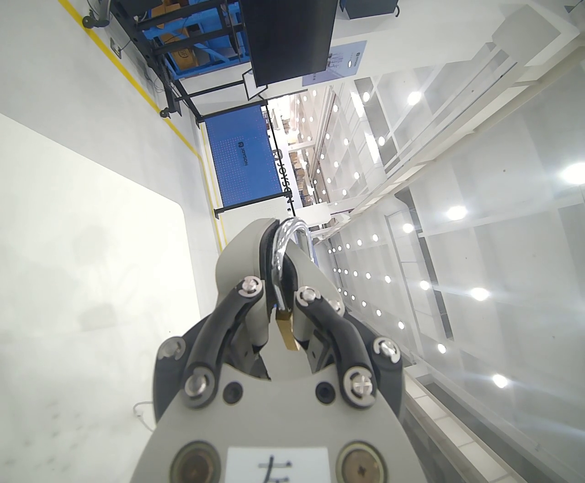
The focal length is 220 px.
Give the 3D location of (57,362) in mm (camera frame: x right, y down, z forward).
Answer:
(-253, 136, 222)

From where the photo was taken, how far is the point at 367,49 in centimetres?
277.7

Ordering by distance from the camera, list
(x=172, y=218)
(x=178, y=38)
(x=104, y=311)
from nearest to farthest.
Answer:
(x=104, y=311) → (x=172, y=218) → (x=178, y=38)

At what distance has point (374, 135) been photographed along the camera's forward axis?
20.059 feet

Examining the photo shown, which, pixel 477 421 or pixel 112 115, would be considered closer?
pixel 112 115

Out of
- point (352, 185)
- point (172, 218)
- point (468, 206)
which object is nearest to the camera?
point (172, 218)

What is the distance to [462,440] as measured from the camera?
4320 millimetres

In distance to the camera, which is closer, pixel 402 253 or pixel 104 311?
pixel 104 311

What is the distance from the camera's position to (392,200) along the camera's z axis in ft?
20.909

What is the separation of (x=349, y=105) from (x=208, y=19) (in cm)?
522.3

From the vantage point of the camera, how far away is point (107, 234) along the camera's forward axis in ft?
1.103

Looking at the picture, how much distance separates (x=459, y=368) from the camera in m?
5.332

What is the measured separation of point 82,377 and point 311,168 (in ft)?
24.634

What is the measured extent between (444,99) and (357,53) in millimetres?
2813

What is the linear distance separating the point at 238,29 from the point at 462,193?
205.86 inches

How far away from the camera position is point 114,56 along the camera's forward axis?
4.961 ft

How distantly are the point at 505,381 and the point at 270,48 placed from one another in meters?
7.231

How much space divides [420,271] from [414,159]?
300.9 centimetres

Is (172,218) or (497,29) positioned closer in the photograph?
(172,218)

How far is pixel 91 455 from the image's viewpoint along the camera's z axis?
22.7cm

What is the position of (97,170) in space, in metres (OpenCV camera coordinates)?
(-0.302, -0.115, 0.338)

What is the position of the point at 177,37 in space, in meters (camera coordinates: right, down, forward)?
(-1.115, -2.122, 2.121)

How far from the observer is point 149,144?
5.931 feet
